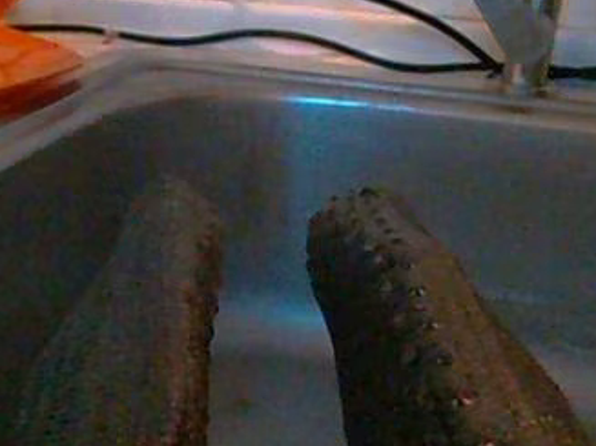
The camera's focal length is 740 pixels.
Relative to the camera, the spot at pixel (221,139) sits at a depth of 17.8 inches.
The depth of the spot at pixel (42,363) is 2.6 inches.
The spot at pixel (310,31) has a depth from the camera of 20.7 inches.
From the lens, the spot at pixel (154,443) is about 2.3 inches away.
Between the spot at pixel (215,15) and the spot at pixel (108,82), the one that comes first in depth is the spot at pixel (108,82).
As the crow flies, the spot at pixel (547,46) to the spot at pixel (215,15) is 9.3 inches.
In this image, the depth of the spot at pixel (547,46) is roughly 17.1 inches.
